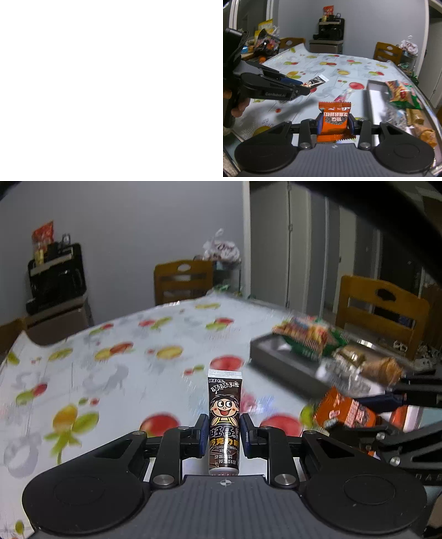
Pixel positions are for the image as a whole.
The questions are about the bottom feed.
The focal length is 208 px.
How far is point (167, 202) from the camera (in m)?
1.101
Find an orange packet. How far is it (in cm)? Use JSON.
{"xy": [343, 415], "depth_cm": 15.5}
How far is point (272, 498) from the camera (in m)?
0.050
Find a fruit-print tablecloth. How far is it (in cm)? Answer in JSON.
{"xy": [110, 374], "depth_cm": 36.1}
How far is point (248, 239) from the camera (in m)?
1.606
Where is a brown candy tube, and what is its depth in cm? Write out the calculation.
Pixel: (224, 418)
Opposite edges: (209, 422), (238, 422)
Apparent size = 238 − 209 = 29 px
True size ≈ 2.0 cm
Depth = focal length × true size / apparent size = 208 × 2.0 / 29 = 14.3 cm
